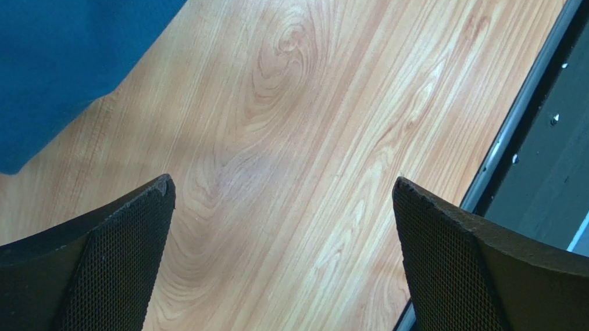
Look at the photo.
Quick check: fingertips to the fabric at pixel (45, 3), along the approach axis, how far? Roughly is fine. ~4 centimetres
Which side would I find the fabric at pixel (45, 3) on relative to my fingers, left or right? left
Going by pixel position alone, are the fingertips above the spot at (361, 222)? yes
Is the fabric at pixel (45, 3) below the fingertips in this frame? no
